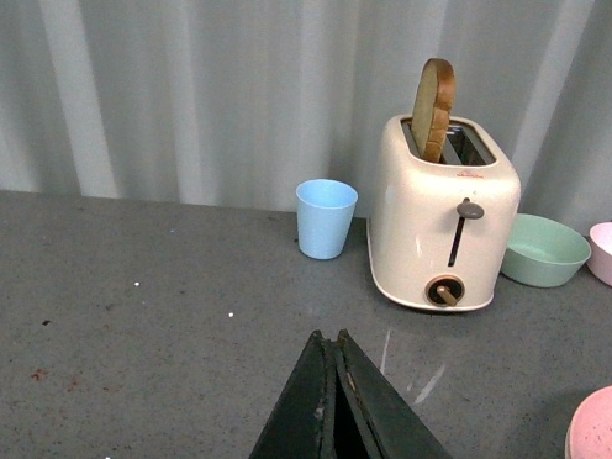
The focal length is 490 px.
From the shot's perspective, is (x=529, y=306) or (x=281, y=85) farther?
(x=281, y=85)

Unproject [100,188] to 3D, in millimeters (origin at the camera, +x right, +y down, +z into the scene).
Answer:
(-317, -64, 745)

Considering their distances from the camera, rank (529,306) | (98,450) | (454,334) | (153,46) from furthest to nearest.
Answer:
(153,46), (529,306), (454,334), (98,450)

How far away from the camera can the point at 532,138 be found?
0.665 m

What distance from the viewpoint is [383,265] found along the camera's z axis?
0.556 m

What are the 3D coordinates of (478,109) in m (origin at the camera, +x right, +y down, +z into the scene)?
(0.232, -0.162, 0.683)

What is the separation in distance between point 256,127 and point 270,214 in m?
0.129

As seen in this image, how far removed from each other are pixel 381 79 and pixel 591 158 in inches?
11.70

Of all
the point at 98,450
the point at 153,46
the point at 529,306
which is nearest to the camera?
the point at 98,450

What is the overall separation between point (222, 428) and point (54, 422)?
142 mm

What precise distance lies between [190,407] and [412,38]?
0.498m

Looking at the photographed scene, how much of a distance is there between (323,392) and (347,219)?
538 mm

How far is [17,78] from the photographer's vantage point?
0.676 metres

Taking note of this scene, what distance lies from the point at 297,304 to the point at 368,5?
1.246 feet

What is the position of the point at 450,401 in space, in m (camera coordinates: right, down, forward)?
(0.130, 0.155, 0.445)

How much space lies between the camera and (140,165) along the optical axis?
74.7 centimetres

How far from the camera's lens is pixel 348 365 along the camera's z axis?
0.279 ft

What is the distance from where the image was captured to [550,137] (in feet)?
2.241

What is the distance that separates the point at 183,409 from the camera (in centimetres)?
41.7

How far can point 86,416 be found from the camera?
0.403 metres

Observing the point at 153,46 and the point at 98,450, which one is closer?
the point at 98,450

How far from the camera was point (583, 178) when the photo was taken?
690 millimetres

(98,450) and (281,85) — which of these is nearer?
(98,450)
